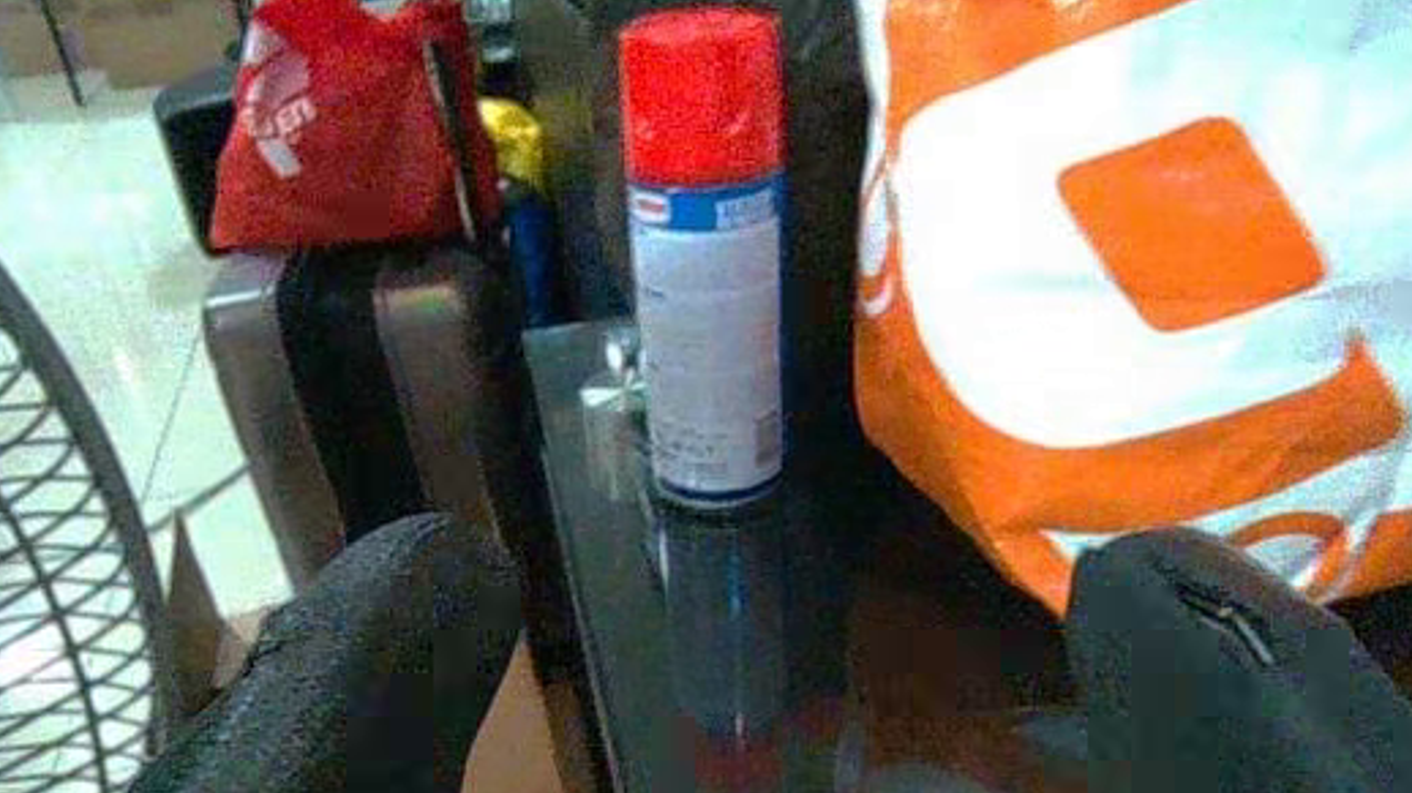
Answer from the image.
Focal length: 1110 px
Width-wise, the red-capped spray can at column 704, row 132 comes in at 54 millimetres.
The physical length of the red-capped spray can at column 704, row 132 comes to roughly 186 millimetres.
